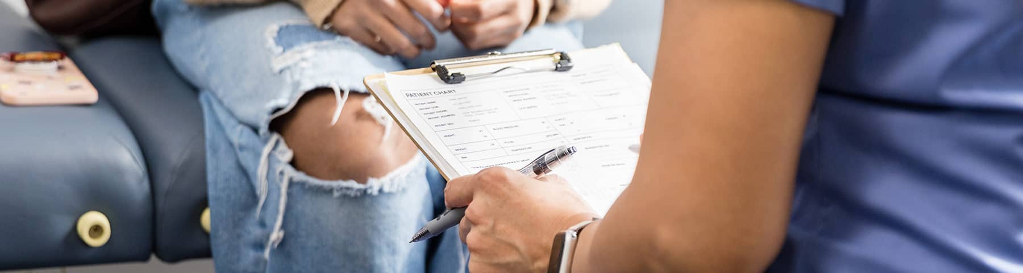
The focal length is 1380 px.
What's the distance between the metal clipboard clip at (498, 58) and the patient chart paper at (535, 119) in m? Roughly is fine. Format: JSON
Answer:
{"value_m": 0.1}
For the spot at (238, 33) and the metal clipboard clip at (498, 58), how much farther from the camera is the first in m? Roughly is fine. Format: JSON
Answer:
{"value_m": 0.2}
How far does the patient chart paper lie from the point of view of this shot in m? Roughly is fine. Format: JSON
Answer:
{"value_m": 1.1}
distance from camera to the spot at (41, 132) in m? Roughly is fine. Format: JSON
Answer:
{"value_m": 1.3}
